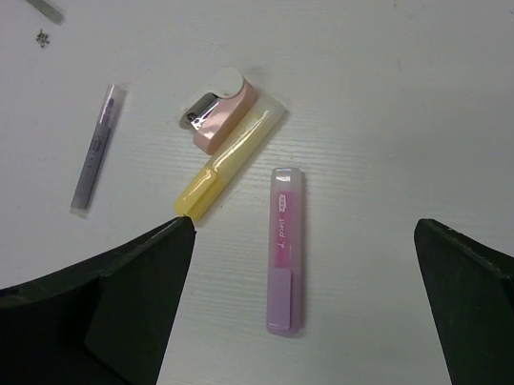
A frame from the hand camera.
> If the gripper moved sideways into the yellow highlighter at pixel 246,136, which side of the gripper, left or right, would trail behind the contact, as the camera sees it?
right
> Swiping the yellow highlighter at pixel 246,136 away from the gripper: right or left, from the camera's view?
left
